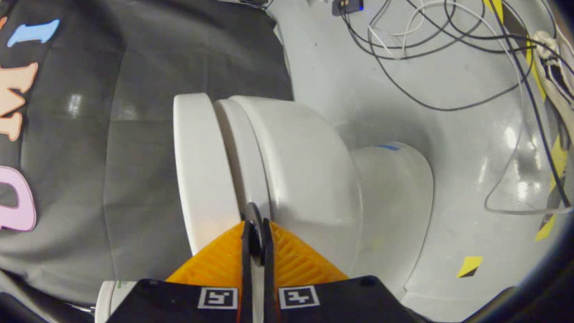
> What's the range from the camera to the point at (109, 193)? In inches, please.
20.7
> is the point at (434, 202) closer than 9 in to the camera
no
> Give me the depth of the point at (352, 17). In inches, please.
18.8
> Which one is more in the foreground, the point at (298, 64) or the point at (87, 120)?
point at (87, 120)
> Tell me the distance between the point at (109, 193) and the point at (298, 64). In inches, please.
32.2
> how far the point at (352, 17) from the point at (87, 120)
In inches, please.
34.0
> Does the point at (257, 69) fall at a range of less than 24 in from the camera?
no
